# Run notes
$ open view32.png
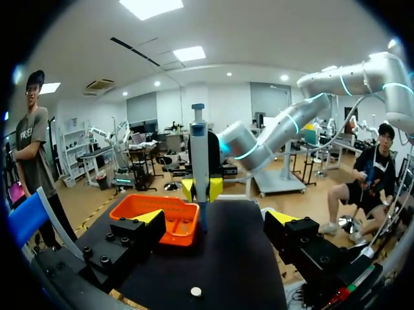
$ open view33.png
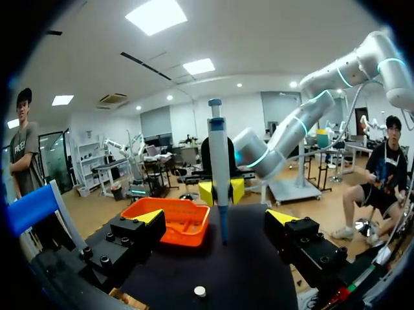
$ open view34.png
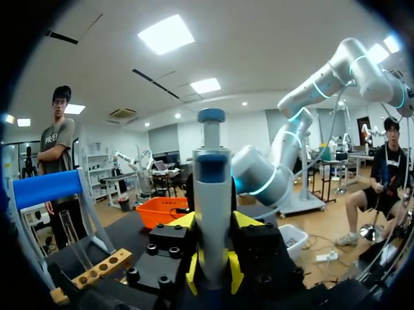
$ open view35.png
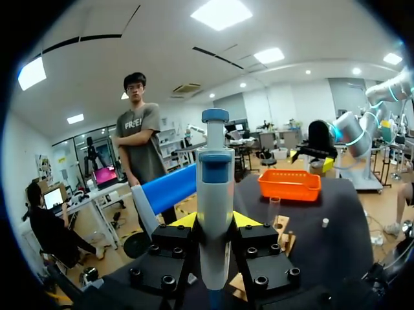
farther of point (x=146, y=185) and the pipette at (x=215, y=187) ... point (x=146, y=185)
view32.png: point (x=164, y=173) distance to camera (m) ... 3.00
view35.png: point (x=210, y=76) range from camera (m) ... 3.27
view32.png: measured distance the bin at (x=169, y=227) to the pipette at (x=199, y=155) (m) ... 0.36
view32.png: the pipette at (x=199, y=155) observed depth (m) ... 0.19
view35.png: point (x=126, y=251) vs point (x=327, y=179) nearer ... point (x=327, y=179)
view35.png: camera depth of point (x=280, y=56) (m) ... 2.12
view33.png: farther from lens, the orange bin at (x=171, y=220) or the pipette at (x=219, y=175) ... orange bin
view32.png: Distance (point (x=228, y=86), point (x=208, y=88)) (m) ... 0.74
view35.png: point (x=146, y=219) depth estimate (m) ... 0.23
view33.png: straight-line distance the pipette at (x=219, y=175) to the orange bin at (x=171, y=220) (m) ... 0.40
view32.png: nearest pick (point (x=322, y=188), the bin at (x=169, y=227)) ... bin at (x=169, y=227)
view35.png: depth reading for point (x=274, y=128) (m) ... 4.32
